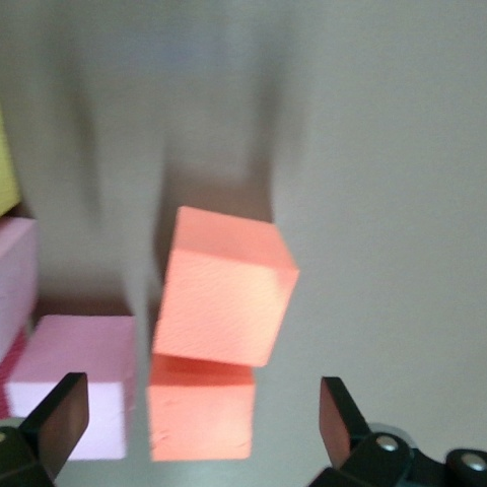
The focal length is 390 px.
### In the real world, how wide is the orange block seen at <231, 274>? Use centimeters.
Around 5.9 centimeters

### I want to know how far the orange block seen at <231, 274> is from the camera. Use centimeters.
Around 17.9 centimeters

